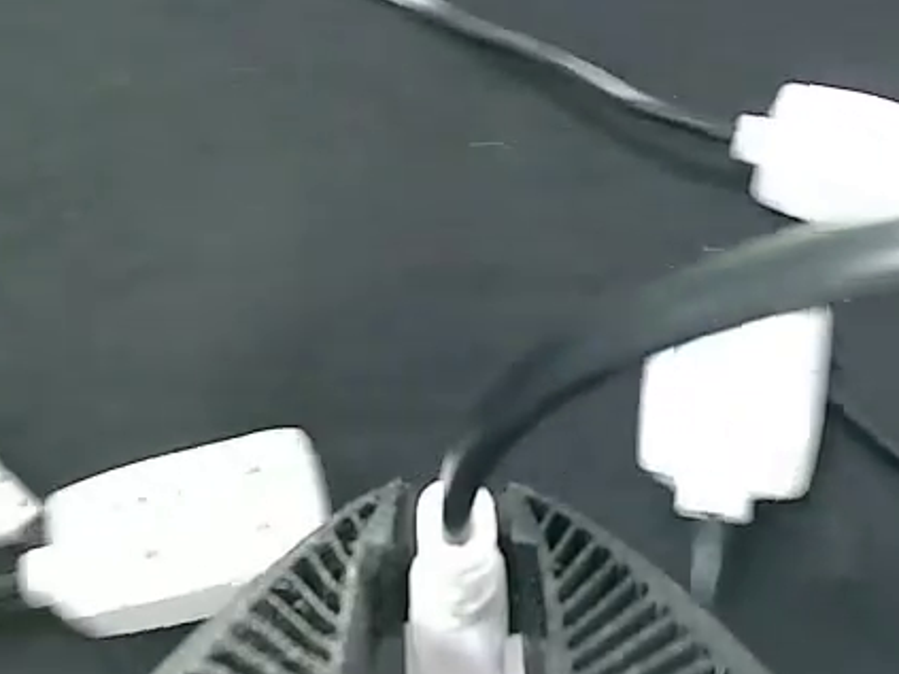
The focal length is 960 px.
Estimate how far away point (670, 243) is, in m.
0.24
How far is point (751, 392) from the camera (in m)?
0.20
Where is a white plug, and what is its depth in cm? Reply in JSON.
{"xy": [460, 638], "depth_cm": 11.9}
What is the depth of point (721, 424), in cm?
19.6
